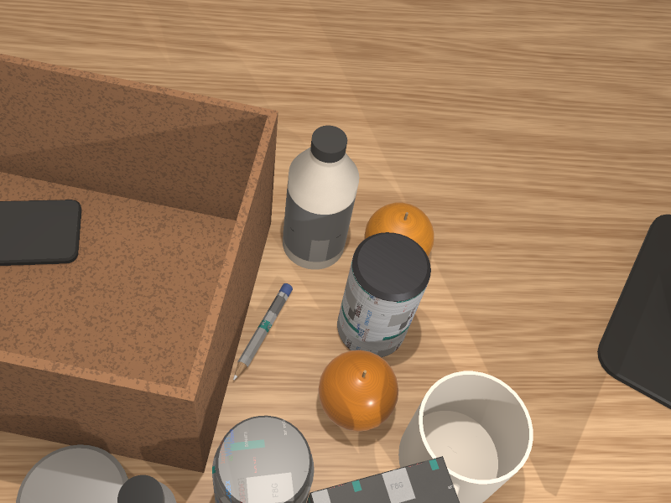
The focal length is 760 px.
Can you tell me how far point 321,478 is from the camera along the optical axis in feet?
2.14

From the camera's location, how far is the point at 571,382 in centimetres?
72.4

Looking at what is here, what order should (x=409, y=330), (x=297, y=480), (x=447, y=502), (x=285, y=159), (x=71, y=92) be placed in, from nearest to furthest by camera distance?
1. (x=447, y=502)
2. (x=297, y=480)
3. (x=71, y=92)
4. (x=409, y=330)
5. (x=285, y=159)

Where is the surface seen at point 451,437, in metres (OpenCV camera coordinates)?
(0.103, 0.165, 0.679)

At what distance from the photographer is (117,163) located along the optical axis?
0.73m

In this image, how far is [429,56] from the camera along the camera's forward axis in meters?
0.93

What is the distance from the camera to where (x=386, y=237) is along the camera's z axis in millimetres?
641

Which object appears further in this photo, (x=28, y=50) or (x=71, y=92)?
(x=28, y=50)

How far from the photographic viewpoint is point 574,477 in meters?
0.68

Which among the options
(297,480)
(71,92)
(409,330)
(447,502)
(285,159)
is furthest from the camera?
(285,159)

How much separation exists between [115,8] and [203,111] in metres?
0.36

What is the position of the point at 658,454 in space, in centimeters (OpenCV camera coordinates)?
(29.4, 18.5, 69.5)

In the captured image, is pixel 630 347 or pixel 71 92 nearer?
pixel 71 92

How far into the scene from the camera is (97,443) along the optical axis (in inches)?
24.61

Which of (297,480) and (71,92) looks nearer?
(297,480)

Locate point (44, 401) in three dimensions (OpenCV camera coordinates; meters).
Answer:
(-0.212, 0.110, 0.556)

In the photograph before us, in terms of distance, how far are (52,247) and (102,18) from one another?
0.33 m

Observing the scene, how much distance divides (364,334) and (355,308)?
3.4 cm

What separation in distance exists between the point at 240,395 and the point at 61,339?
6.66 inches

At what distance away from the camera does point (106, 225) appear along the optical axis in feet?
2.48

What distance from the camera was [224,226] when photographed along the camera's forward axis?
2.526 feet

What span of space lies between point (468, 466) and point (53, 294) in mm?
409

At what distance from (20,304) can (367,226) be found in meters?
0.33
